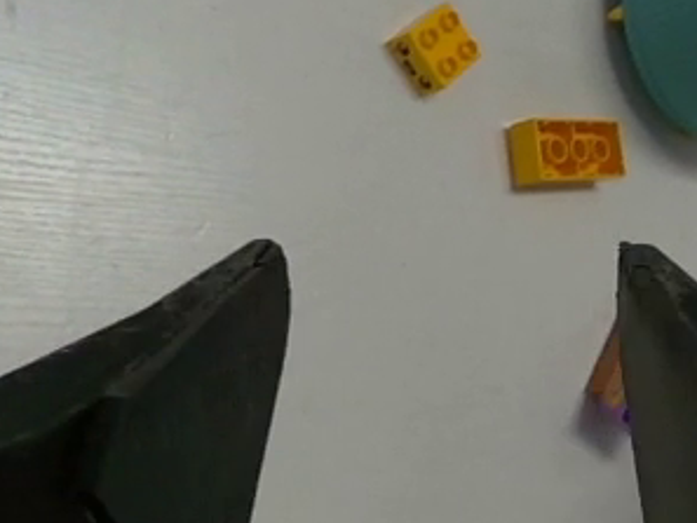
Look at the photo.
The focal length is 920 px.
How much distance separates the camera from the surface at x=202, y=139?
approx. 0.380 meters
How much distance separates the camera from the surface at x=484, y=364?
approx. 0.445 meters
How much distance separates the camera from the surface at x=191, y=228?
approx. 0.374 meters
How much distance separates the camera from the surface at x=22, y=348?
approx. 0.340 meters
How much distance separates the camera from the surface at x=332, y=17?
approx. 0.416 meters
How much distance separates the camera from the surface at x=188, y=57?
approx. 0.379 meters
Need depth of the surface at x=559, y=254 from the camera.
approx. 0.478 meters
